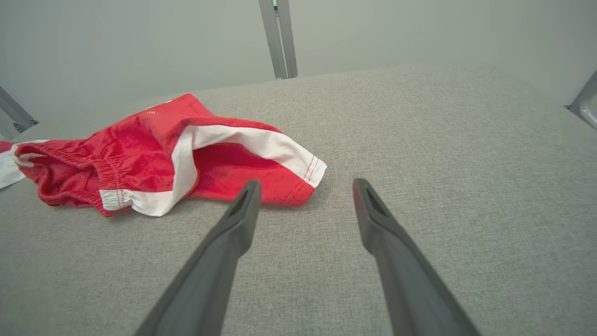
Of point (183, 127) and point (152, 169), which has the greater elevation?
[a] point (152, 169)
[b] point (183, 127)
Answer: [b]
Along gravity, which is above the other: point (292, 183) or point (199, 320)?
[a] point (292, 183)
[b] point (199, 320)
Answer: [b]
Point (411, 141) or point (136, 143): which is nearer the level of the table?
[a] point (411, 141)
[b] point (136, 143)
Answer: [a]
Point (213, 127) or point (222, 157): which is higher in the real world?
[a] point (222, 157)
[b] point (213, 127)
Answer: [b]
